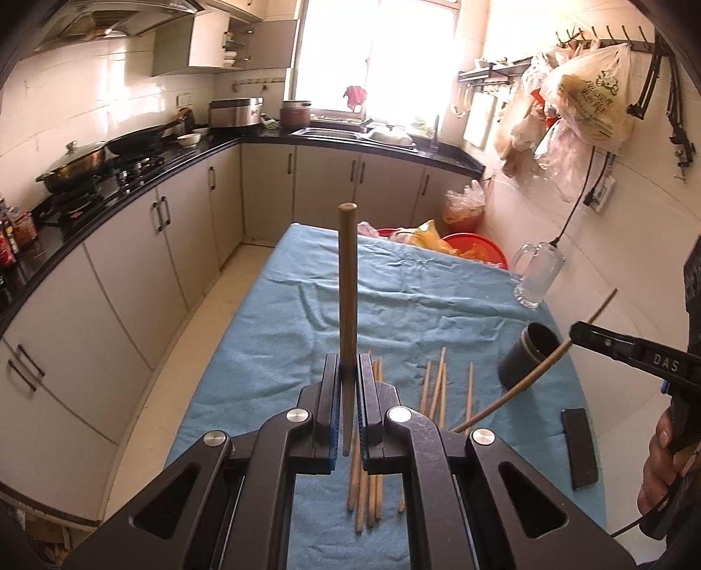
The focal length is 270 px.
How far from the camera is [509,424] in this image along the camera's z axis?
0.328 meters

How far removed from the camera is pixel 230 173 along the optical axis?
131.9cm

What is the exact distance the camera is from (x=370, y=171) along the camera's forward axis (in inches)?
54.77

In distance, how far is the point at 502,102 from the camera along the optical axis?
0.967 m

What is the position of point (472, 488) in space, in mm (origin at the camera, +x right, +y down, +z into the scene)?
(33, 52, 52)

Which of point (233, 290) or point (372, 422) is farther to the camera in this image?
point (233, 290)

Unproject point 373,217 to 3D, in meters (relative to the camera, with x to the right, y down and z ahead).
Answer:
(0.154, -0.455, 1.579)

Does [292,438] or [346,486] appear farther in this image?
[346,486]

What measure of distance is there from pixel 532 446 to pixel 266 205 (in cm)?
171.9

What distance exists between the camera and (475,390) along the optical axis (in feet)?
1.226

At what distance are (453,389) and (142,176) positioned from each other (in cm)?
118.6

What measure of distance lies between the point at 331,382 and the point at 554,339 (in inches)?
17.07

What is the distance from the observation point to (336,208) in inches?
61.76

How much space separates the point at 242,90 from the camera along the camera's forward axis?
1.484 metres

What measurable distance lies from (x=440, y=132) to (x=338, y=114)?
0.761 meters

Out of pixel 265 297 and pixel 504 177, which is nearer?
pixel 265 297

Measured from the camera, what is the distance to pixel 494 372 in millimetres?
404
